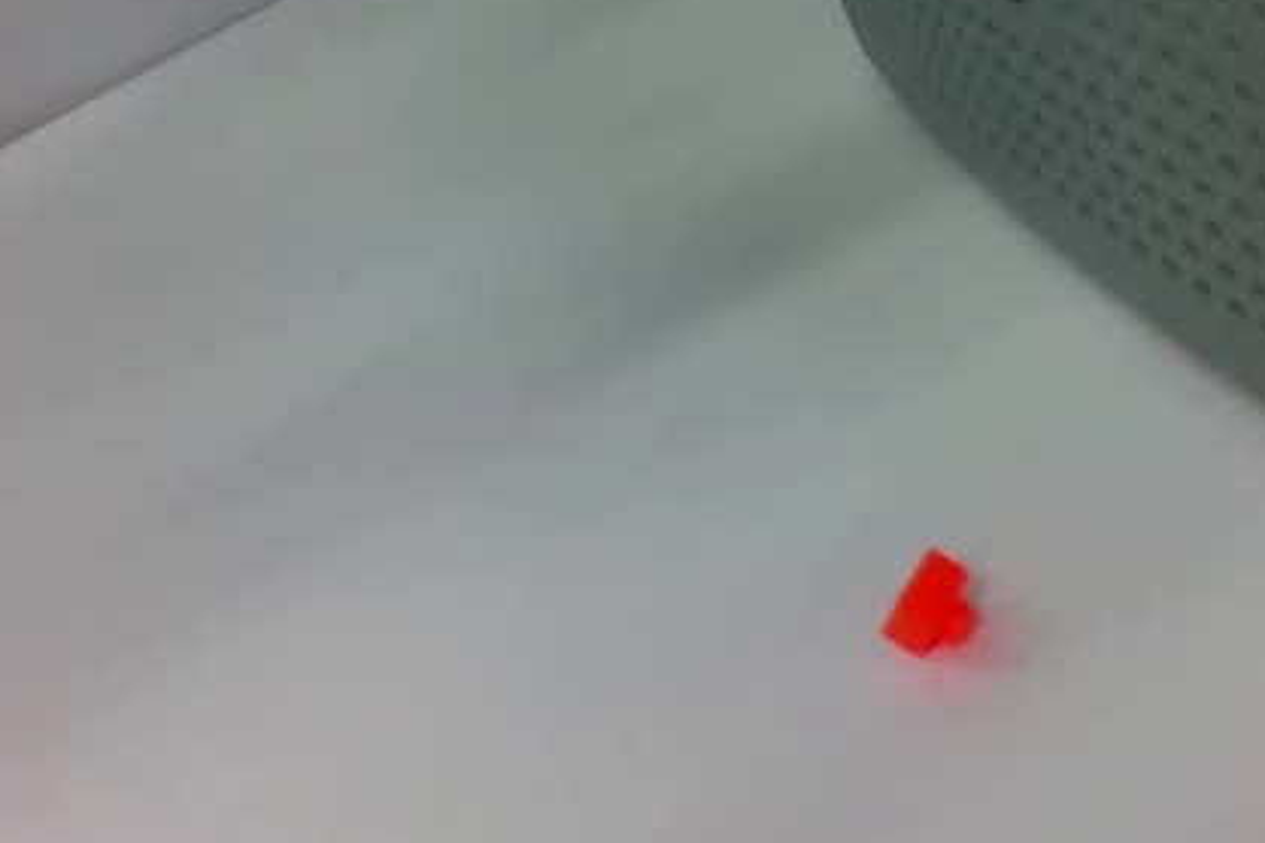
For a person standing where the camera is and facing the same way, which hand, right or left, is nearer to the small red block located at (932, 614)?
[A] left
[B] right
B
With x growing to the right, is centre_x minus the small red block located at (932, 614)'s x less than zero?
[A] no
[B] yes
B
